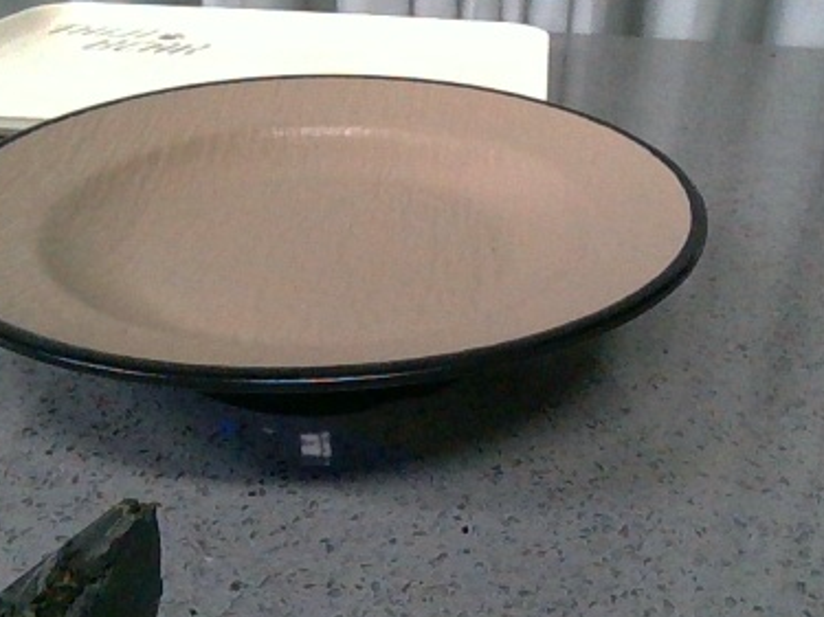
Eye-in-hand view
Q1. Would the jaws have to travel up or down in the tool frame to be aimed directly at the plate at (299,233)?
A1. Down

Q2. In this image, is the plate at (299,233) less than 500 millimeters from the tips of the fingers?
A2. Yes

